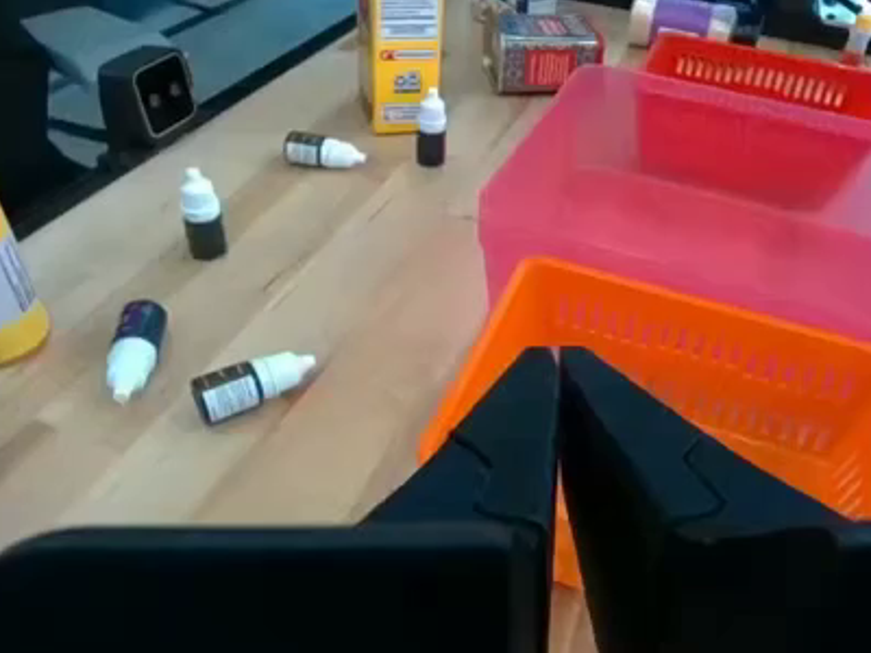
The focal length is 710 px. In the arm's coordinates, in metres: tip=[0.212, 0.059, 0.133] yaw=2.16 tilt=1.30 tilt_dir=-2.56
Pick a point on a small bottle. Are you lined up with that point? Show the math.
Small bottle: at (199, 201)
Spot straight below the gripper: below the image
Gap right in the image ≈ -0.156 m
Gap up in the image ≈ 0.218 m
Image right, in the arm's axes = (cos(yaw), sin(yaw)) = (cos(2.16), sin(2.16)) = (-0.556, 0.831)
Image up, in the arm's axes = (-sin(yaw), cos(yaw)) = (-0.831, -0.556)
Move = gap right * image right + gap up * image up = -0.156 * (-0.556, 0.831) + 0.218 * (-0.831, -0.556) = (-0.094, -0.251) m
Target = tip + move = (0.212, 0.059) + (-0.094, -0.251) = (0.118, -0.192) m
Length of the move = sqrt((-0.094)^2 + (-0.251)^2) = 0.268 m
Lined up (within 0.02 m)? 0.268 >= 0.02, so no
